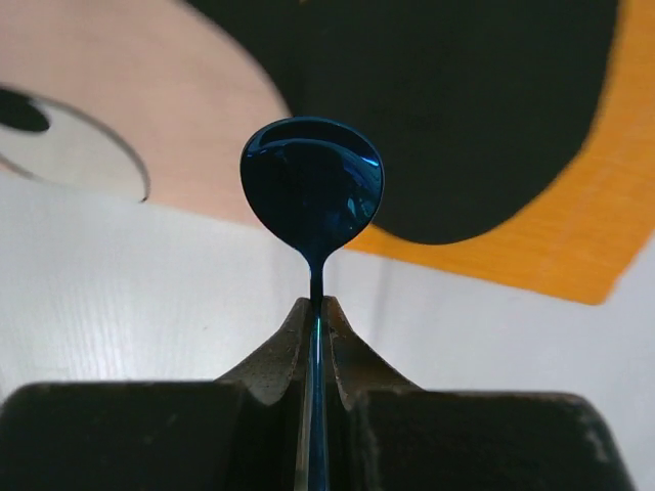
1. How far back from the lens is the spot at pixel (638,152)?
Roughly 18.8 centimetres.
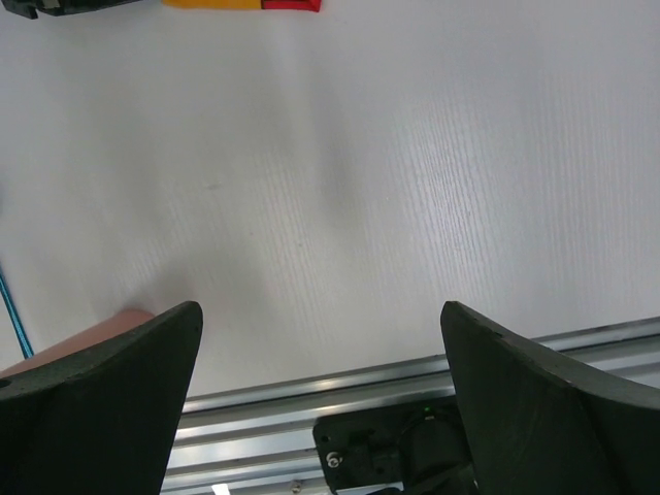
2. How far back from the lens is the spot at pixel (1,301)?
Roughly 34.3 centimetres.
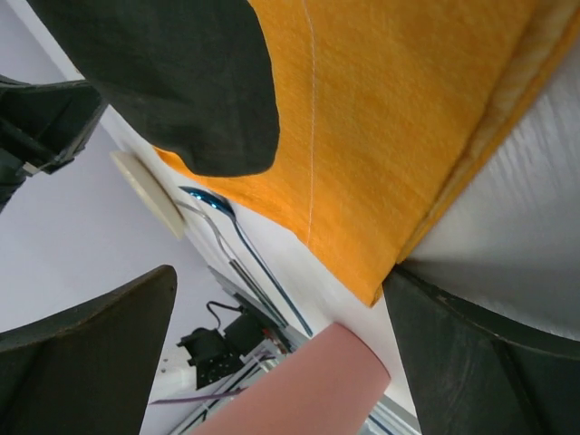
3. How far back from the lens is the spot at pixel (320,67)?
Roughly 9.5 centimetres.
